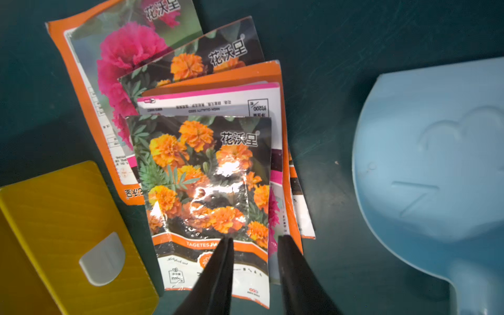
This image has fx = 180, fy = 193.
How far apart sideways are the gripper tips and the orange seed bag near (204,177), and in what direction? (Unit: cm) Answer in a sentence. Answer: For the fingers to line up with the orange seed bag near (204,177), the hand should shift 4.2 cm to the left.
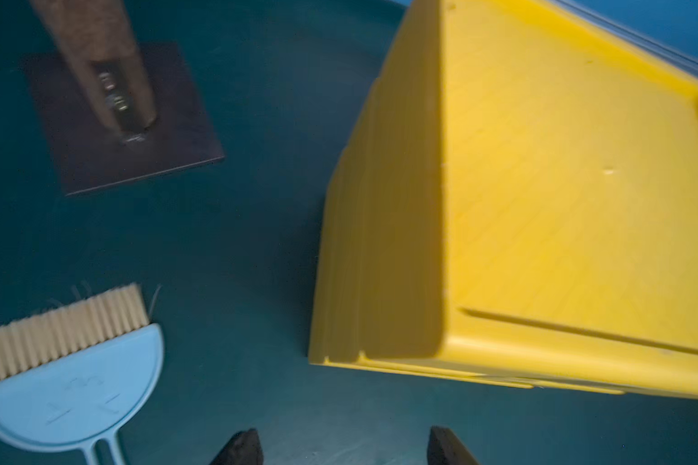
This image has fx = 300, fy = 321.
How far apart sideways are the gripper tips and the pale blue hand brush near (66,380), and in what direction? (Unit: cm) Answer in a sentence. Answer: For the fingers to line up with the pale blue hand brush near (66,380), the hand should shift 21.9 cm to the left.
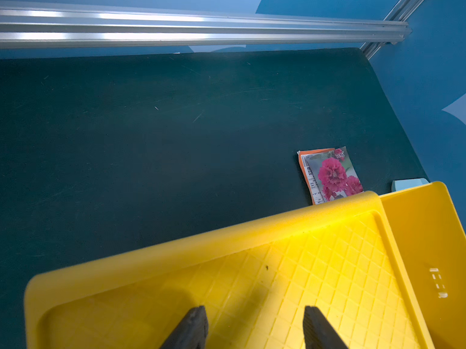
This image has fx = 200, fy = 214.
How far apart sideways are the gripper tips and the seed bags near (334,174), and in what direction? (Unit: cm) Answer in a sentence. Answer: For the fingers to line up with the seed bags near (334,174), the hand should shift 16.4 cm to the right.
